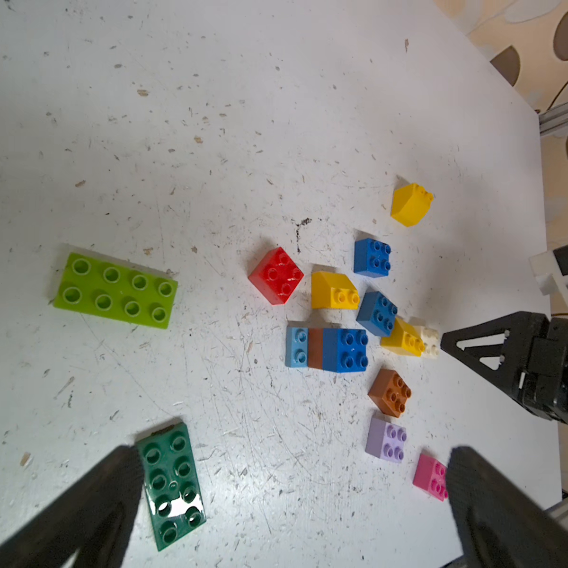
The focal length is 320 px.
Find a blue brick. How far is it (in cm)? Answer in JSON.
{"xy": [370, 251], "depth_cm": 31.4}
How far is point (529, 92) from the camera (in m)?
0.641
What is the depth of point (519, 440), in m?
0.486
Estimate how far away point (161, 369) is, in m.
0.215
